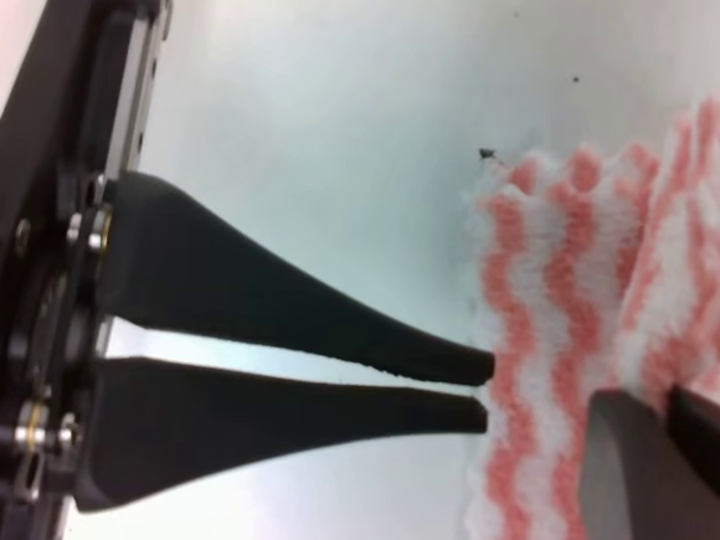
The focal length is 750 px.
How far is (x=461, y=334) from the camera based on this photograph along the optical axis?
0.17 meters

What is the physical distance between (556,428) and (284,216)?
0.08 meters

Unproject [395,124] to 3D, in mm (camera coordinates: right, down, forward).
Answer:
(8, -34, 179)

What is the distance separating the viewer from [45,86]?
9.1 cm

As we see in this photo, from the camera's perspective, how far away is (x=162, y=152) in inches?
8.13

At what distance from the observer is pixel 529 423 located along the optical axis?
0.16 meters

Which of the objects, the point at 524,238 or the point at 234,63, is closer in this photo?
the point at 524,238

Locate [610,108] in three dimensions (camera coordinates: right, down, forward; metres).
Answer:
(0.052, -0.034, 0.159)

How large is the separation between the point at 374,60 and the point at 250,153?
4.0cm

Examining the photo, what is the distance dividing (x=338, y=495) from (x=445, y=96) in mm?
98

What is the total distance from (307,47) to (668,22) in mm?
83

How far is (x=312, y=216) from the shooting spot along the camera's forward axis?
188 millimetres

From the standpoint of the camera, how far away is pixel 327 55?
0.19 meters

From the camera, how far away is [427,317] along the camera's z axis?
0.573 ft

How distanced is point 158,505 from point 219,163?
0.09 metres

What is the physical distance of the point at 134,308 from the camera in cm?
9.7

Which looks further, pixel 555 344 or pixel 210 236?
pixel 555 344

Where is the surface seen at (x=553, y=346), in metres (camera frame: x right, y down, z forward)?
(0.040, 0.016, 0.158)

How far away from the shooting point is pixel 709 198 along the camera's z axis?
0.12 m

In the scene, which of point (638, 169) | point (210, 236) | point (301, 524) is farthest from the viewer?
point (301, 524)

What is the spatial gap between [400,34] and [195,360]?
0.10 metres

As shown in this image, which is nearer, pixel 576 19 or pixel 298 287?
pixel 298 287

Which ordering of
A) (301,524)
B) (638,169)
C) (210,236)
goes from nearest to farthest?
(210,236) < (638,169) < (301,524)
